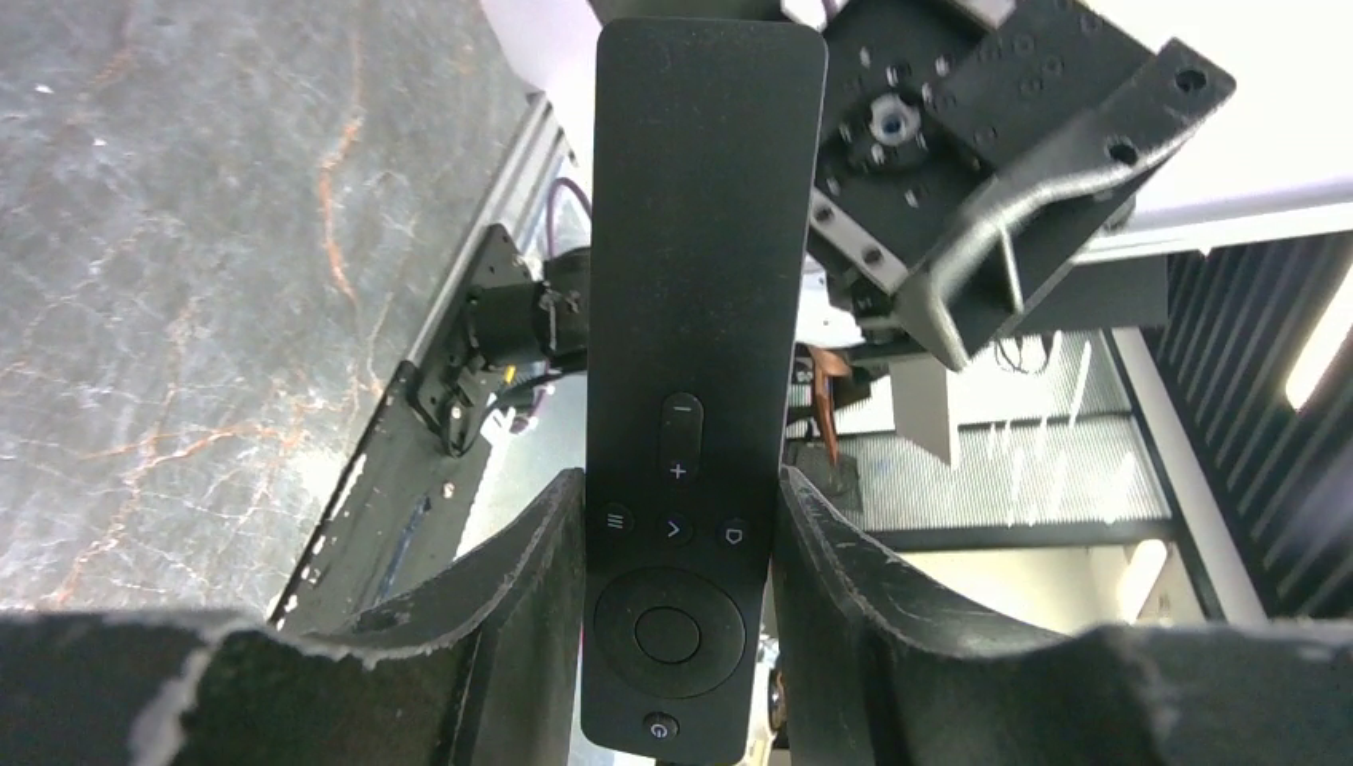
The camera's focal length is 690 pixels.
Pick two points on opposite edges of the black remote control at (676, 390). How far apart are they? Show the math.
Actual span: about 3.5 cm
Endpoints: (589, 387), (785, 395)
Apparent span = sqrt((785 - 589)^2 + (395 - 387)^2) = 196 px
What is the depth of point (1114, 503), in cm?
399.4
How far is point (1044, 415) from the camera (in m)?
4.284
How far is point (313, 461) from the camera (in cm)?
38.2
